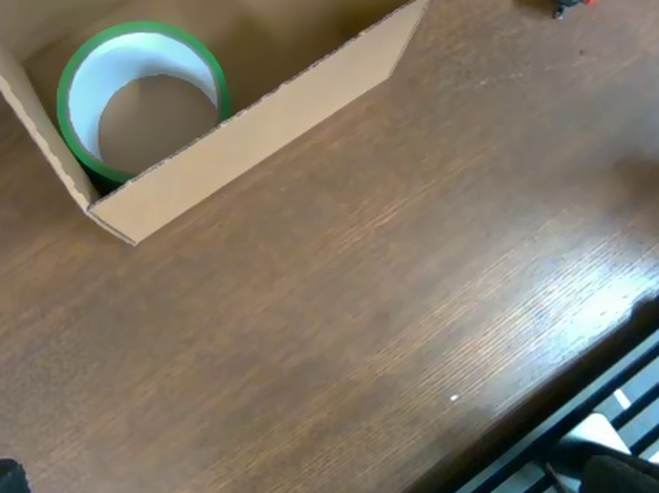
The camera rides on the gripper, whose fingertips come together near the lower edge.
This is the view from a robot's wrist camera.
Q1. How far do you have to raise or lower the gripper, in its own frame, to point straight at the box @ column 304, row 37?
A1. Move 2.4 inches up.

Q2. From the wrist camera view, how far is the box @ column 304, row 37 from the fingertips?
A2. About 12.8 inches straight-line.

